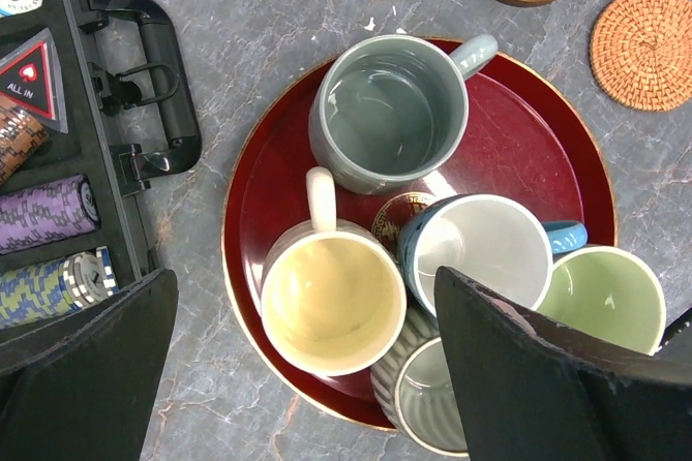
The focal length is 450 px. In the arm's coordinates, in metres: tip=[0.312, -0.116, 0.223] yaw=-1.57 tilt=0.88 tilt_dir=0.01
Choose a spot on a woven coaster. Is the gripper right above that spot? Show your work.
Woven coaster: at (654, 36)
Where the gripper would land: (309, 244)
Offset right in the image ≈ 0.279 m
Offset up in the image ≈ 0.163 m
Image right, in the arm's axes = (cos(yaw), sin(yaw)) = (cos(-1.57), sin(-1.57)) = (0.001, -1.000)
Image up, in the arm's axes = (-sin(yaw), cos(yaw)) = (1.000, 0.001)
Move = offset right × image right + offset up × image up = 0.279 × (0.001, -1.000) + 0.163 × (1.000, 0.001) = (0.163, -0.279) m
Goal = tip + move = (0.312, -0.116) + (0.163, -0.279) = (0.475, -0.395) m
Length of the move = √(0.163² + (-0.279)²) = 0.323 m
Lined up (within 0.02 m)? 0.323 ≥ 0.02, so no
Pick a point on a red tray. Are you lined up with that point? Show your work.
Red tray: at (525, 158)
Where the gripper would land: (309, 244)
Offset right in the image ≈ 0.175 m
Offset up in the image ≈ 0.066 m
Image right, in the arm's axes = (cos(yaw), sin(yaw)) = (cos(-1.57), sin(-1.57)) = (0.001, -1.000)
Image up, in the arm's axes = (-sin(yaw), cos(yaw)) = (1.000, 0.001)
Move = offset right × image right + offset up × image up = 0.175 × (0.001, -1.000) + 0.066 × (1.000, 0.001) = (0.066, -0.175) m
Goal = tip + move = (0.312, -0.116) + (0.066, -0.175) = (0.378, -0.291) m
Length of the move = √(0.066² + (-0.175)²) = 0.187 m
Lined up (within 0.02 m)? 0.187 ≥ 0.02, so no
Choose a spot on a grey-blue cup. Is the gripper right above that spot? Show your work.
Grey-blue cup: at (388, 116)
Where the gripper would land: (309, 244)
Offset right in the image ≈ 0.063 m
Offset up in the image ≈ 0.100 m
Image right, in the arm's axes = (cos(yaw), sin(yaw)) = (cos(-1.57), sin(-1.57)) = (0.001, -1.000)
Image up, in the arm's axes = (-sin(yaw), cos(yaw)) = (1.000, 0.001)
Move = offset right × image right + offset up × image up = 0.063 × (0.001, -1.000) + 0.100 × (1.000, 0.001) = (0.100, -0.063) m
Goal = tip + move = (0.312, -0.116) + (0.100, -0.063) = (0.412, -0.179) m
Length of the move = √(0.100² + (-0.063)²) = 0.118 m
Lined up (within 0.02 m)? 0.118 ≥ 0.02, so no
